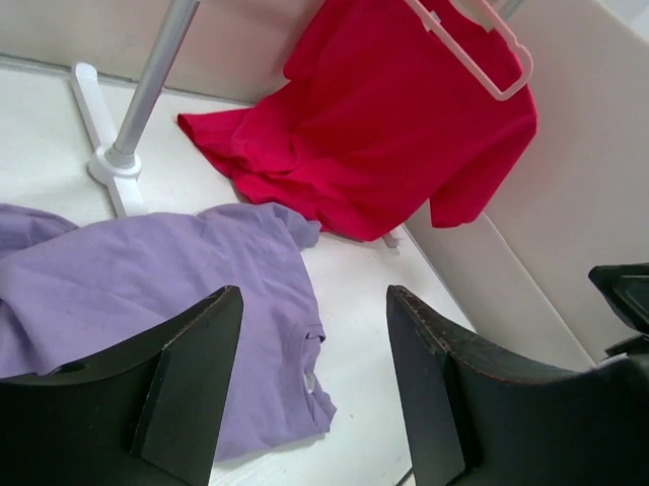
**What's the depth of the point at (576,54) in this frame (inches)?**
27.5 in.

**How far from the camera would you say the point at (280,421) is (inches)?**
17.2 in.

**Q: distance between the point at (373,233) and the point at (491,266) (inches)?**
11.2 in.

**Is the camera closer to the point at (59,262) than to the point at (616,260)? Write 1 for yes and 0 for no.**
1

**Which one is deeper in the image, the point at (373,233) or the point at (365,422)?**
The point at (373,233).

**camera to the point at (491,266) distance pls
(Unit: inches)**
33.3 in.

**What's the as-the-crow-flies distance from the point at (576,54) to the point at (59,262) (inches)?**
33.2 in.

